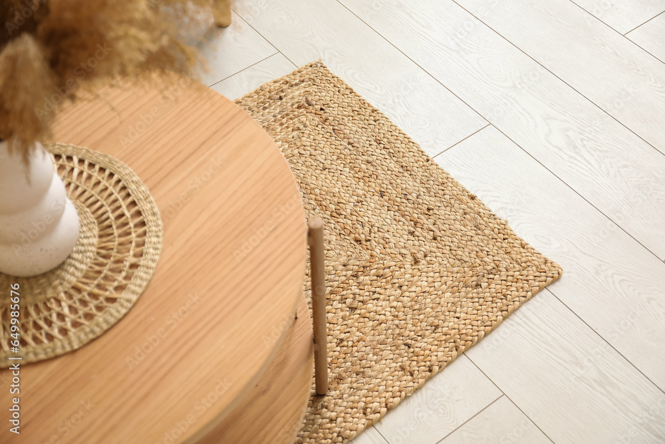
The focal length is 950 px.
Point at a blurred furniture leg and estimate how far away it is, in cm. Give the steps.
Position in the image: (318, 304)
Endpoints: (316, 218), (321, 393)
Size in the image = sqrt((321 - 316)^2 + (393 - 218)^2) = 175 px
True size ≈ 31.0 cm
Distance = focal length * true size / size in the image = 950 * 31.0 / 175 = 168.3 cm
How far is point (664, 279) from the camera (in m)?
2.14
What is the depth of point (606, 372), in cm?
201.1
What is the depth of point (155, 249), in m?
1.58
